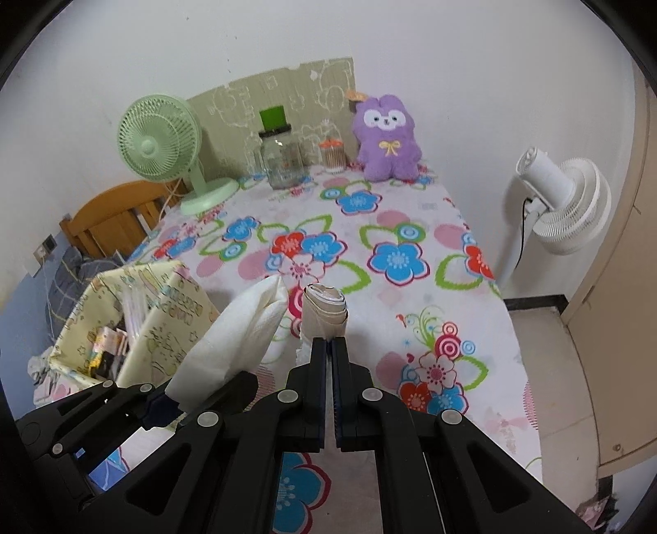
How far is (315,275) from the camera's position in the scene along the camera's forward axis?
0.324 metres

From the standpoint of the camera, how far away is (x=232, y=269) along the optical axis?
36.3 centimetres

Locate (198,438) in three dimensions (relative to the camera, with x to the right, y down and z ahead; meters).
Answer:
(-0.037, 0.045, 0.056)

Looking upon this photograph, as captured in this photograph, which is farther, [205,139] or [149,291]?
[205,139]

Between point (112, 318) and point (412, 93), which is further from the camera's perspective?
point (412, 93)

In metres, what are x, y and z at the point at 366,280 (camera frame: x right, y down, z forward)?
(0.049, -0.001, 0.304)

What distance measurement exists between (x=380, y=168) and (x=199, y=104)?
0.522 meters

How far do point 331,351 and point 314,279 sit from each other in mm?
205

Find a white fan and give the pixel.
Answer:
[563, 206]

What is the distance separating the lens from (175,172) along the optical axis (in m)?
0.449

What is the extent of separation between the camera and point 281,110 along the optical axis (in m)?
0.429

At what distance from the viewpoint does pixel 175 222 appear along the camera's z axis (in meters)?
0.542

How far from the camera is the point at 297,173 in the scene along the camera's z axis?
0.526 meters

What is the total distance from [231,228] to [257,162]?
293mm

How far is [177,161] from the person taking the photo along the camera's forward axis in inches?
16.68

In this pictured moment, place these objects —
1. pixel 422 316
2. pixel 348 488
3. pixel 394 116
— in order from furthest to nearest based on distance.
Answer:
pixel 394 116, pixel 422 316, pixel 348 488

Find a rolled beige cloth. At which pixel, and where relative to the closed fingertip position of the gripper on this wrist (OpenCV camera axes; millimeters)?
(325,310), offset (-2, -22, -6)

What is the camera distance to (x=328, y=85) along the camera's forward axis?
0.472 meters

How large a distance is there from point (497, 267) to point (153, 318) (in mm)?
1015
